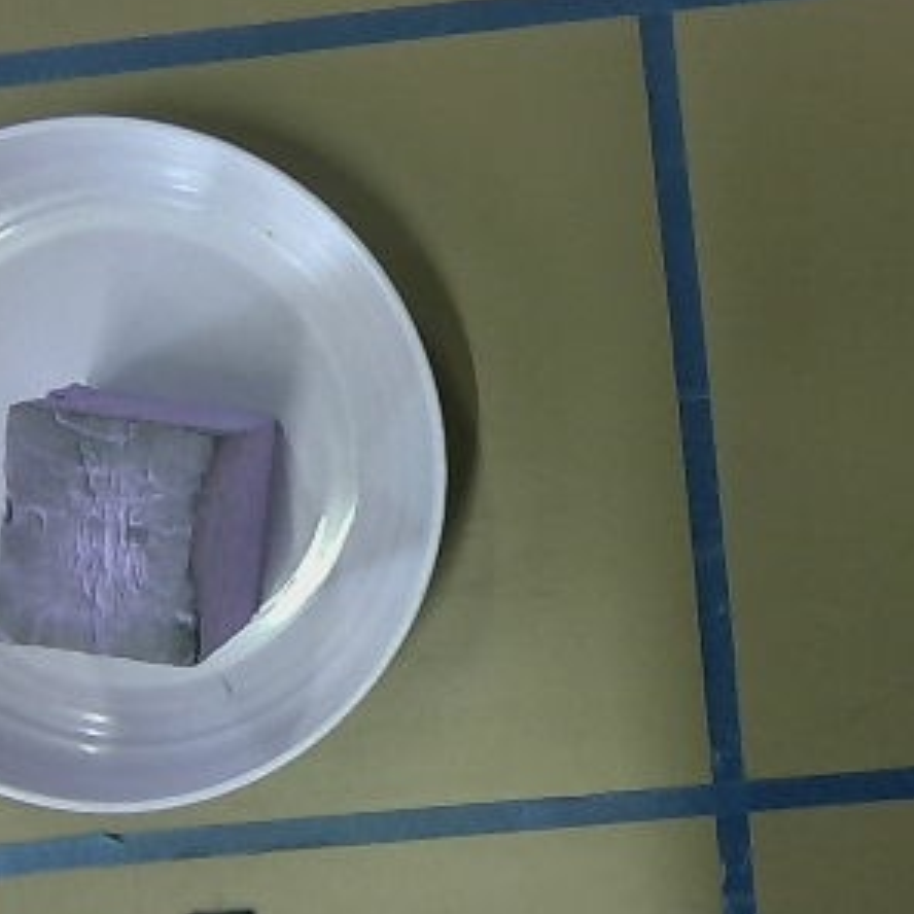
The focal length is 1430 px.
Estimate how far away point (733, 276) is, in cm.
45.0
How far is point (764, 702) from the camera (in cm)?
45.4
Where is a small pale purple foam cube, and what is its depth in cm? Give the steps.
Location: (131, 535)
Endpoints: (7, 509), (264, 544)
Size in pixels = √((264 - 7)² + (544 - 509)²) = 259 px
Real size ≈ 7.5 cm
Depth = focal length × real size / size in pixels = 1430 × 7.5 / 259 = 41.4 cm
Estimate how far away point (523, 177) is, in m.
0.46
